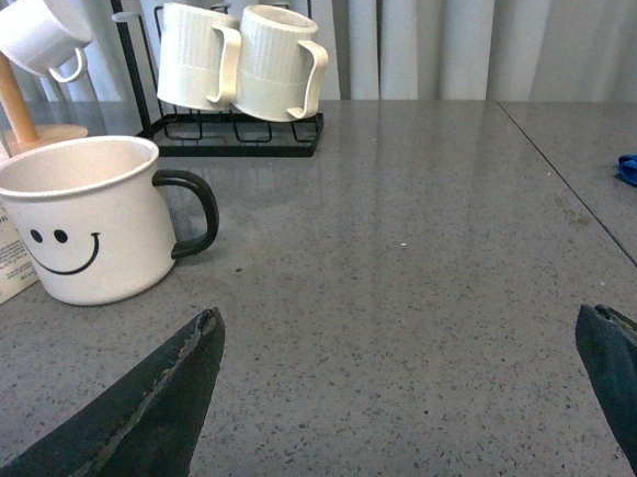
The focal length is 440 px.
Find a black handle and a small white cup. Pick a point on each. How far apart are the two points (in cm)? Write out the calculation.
Black handle: at (179, 178), depth ~ 28.4 cm
Small white cup: at (201, 38), depth ~ 43.0 cm
Offset across the image ~ 15.6 cm
Depth offset = 43.0 - 28.4 = 14.6 cm
Distance = sqrt(offset across the image**2 + depth offset**2) = sqrt(15.6**2 + 14.6**2) = 21.4 cm
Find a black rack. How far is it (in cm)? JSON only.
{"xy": [193, 132], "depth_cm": 58.4}
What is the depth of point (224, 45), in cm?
42.0
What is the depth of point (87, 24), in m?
0.51
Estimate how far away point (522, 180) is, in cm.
44.5
